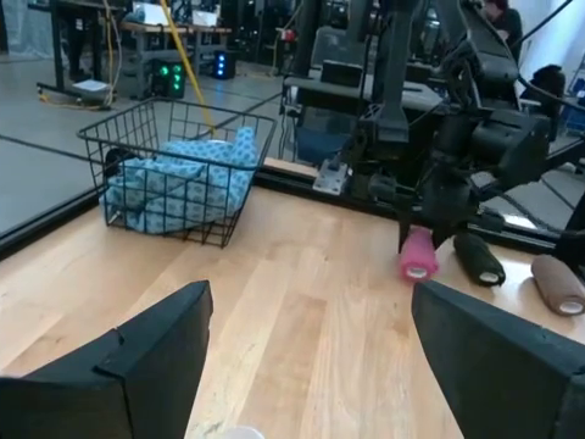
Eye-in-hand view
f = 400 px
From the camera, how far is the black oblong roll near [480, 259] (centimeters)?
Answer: 55.7 centimeters.
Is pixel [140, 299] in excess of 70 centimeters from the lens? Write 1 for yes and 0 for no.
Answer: 0
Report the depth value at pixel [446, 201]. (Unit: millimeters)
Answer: 489 millimeters.
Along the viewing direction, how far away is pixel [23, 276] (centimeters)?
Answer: 39.5 centimeters.
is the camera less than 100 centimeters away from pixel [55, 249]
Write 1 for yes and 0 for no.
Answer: 1
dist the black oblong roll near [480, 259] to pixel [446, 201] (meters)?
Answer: 0.126 meters.
